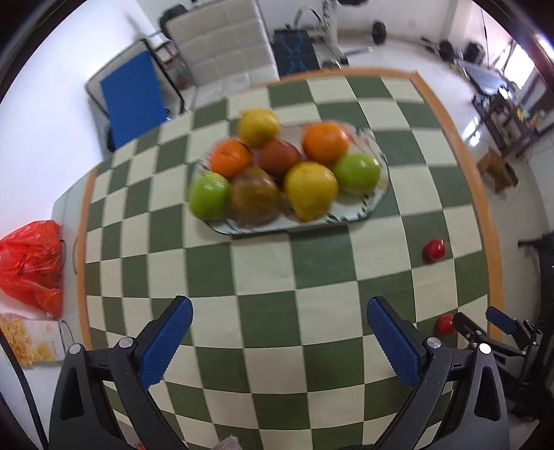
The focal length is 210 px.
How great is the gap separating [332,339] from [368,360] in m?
0.062

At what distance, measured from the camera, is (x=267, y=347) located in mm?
255

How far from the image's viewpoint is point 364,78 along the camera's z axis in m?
0.322

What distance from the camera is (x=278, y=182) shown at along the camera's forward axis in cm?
25.4

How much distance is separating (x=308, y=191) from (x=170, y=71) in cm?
199.1

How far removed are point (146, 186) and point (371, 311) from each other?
16.14 inches

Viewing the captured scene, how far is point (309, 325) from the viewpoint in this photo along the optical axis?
25.3 centimetres

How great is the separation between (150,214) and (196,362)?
26.1cm

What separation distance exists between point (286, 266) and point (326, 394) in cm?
19.3

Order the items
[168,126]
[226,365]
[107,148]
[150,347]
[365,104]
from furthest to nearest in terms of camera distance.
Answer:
[107,148] > [168,126] > [365,104] > [226,365] > [150,347]

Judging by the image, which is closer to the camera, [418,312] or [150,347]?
[150,347]

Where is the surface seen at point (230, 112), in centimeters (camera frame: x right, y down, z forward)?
(-9.2, -23.2, 34.7)

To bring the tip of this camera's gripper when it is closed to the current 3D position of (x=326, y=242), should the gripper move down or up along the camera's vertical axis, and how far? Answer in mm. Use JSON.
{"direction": "up", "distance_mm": 26}

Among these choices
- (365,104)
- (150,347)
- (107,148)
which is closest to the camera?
(150,347)

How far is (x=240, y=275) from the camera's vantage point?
0.281 metres

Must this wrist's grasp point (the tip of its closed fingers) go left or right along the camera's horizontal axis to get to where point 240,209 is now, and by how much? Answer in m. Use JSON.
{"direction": "left", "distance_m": 0.043}

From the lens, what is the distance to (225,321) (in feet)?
0.886

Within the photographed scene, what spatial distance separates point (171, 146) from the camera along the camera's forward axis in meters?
0.354

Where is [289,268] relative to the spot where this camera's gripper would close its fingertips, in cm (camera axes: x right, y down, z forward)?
(1.4, 0.8, 14.2)

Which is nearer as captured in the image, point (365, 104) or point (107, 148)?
point (365, 104)

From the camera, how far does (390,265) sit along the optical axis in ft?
0.823

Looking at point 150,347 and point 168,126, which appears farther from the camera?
point 168,126

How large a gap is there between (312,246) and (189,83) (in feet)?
6.599

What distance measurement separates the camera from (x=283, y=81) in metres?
0.347

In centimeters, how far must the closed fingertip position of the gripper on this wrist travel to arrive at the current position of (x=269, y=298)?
14.6

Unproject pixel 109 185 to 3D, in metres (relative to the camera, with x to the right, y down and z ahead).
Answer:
(-0.398, -0.117, 0.372)

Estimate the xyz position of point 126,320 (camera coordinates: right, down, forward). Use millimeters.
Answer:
(-282, 158, 296)
